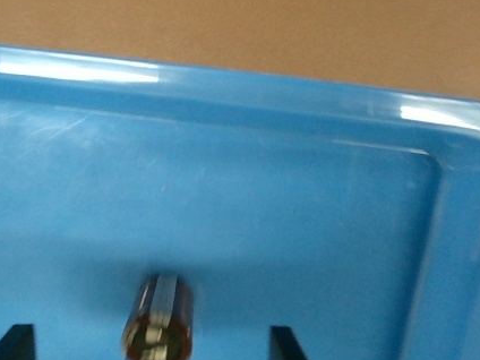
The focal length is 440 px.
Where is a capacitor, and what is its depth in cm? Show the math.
Position in the image: (159, 325)
Opposite edges: (126, 324), (191, 324)
Size in pixels = 191 − 126 = 65 px
Actual size ≈ 2.7 cm
Depth = focal length × actual size / size in pixels = 440 × 2.7 / 65 = 18.3 cm
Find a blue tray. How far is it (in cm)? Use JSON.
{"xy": [323, 206], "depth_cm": 21.4}
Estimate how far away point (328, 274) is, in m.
0.22
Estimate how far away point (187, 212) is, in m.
0.22
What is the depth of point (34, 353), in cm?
15.6
